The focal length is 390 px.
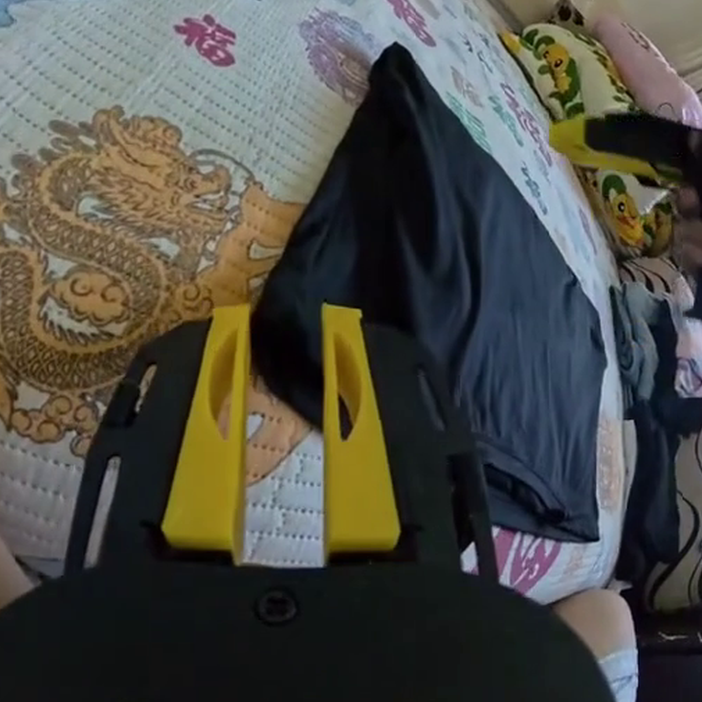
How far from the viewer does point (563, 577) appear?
375 mm

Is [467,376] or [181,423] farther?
[467,376]

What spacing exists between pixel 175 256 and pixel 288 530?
132 mm

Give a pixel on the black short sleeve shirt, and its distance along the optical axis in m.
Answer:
(449, 273), 0.244 m

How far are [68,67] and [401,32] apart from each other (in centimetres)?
42.2

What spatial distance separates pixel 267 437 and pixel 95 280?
0.321ft

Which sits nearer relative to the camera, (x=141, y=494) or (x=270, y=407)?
(x=141, y=494)

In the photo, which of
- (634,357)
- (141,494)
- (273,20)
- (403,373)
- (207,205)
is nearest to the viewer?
(141,494)

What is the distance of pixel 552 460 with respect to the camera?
1.129 ft

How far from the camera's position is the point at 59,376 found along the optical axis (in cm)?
11.4

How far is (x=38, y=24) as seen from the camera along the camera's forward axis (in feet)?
0.344

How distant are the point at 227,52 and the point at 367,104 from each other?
0.385 feet

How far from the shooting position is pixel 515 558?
0.983 ft

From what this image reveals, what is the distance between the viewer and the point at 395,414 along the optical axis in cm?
8.8

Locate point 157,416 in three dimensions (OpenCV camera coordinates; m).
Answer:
(-0.042, 0.015, 0.079)

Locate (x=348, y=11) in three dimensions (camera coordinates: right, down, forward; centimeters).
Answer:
(1.1, -35.1, 30.9)

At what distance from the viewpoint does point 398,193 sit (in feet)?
0.790

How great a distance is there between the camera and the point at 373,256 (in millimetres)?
224
